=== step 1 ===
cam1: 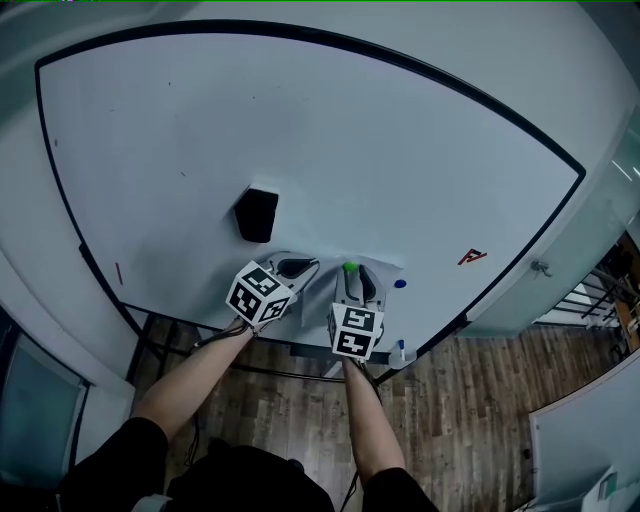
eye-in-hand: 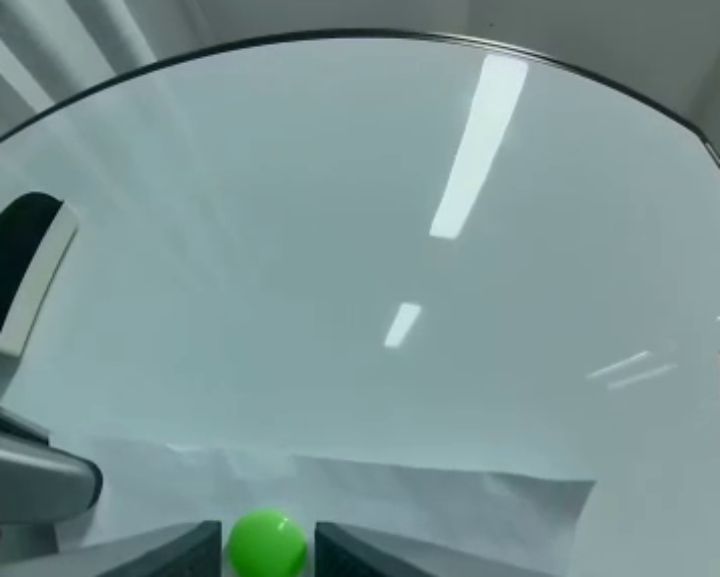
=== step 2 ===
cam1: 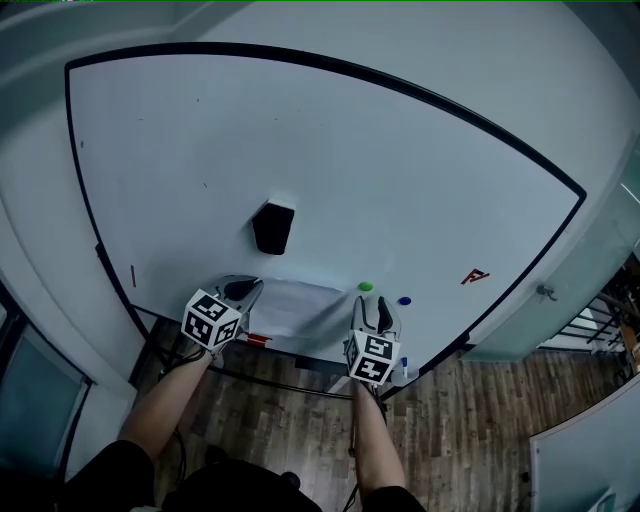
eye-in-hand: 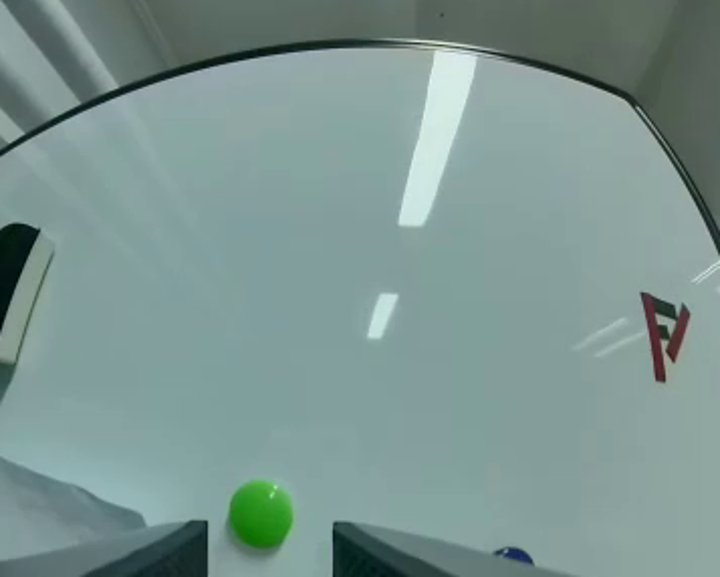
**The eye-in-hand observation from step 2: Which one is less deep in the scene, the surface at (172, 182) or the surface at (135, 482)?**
The surface at (135, 482)

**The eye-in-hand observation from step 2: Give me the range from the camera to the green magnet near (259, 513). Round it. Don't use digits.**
Ten centimetres

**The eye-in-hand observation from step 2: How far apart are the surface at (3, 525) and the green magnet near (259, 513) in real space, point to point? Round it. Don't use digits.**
Twenty centimetres

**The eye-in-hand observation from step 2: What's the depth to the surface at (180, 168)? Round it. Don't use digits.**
Twenty-one centimetres

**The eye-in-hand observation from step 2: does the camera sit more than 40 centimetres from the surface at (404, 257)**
No

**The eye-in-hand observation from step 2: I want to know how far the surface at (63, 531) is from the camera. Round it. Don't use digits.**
Eight centimetres

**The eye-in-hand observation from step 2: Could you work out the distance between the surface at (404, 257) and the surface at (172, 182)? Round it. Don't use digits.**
Eighteen centimetres

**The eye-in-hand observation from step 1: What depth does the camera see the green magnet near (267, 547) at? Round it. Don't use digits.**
Nine centimetres

